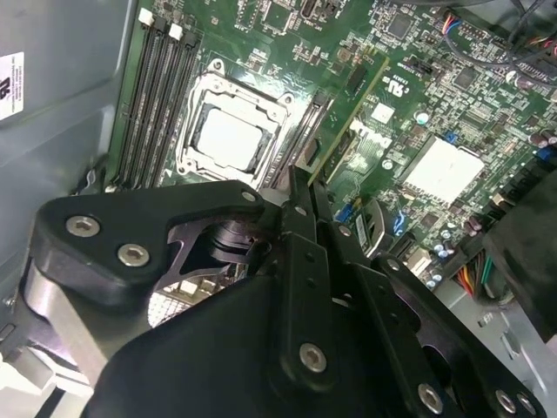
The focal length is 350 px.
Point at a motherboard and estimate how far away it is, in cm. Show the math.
Pixel: (319, 102)
Endpoints: (129, 55), (516, 171)
Apparent size = sqrt((516 - 129)**2 + (171 - 55)**2) = 404 px
Real size ~ 30.5 cm
Depth = focal length * real size / apparent size = 350 * 30.5 / 404 = 26.4 cm
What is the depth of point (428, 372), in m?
0.072
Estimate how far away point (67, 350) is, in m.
0.075
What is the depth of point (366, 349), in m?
0.080
